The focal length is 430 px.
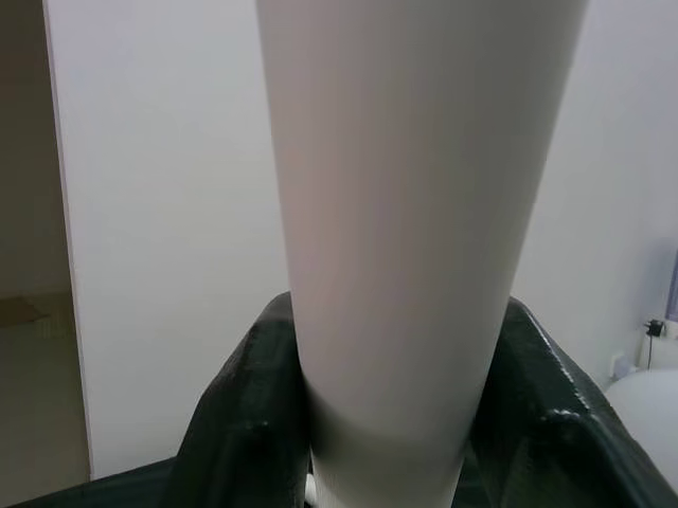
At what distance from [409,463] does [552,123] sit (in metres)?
0.056

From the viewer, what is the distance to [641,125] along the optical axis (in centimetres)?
80.7

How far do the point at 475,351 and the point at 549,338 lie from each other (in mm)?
16

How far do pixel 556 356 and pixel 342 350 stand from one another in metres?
0.032

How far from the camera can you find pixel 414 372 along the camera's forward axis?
0.190ft

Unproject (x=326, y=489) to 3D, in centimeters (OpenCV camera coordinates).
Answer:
(-0.4, 4.2, 7.8)

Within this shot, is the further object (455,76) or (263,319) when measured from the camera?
(263,319)

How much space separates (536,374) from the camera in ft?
0.195

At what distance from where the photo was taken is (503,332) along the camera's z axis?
68mm

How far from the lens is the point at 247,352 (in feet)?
0.210

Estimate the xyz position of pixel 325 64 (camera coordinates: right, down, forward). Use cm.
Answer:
(-0.3, -2.4, 5.3)

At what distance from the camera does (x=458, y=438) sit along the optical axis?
0.070 meters

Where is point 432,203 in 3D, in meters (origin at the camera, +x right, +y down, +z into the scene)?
(0.012, -0.007, 0.058)

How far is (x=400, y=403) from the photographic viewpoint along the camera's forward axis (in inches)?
2.39

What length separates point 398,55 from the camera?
1.97 inches

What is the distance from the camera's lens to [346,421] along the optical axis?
0.065 m

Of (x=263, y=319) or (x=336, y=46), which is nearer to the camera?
(x=336, y=46)
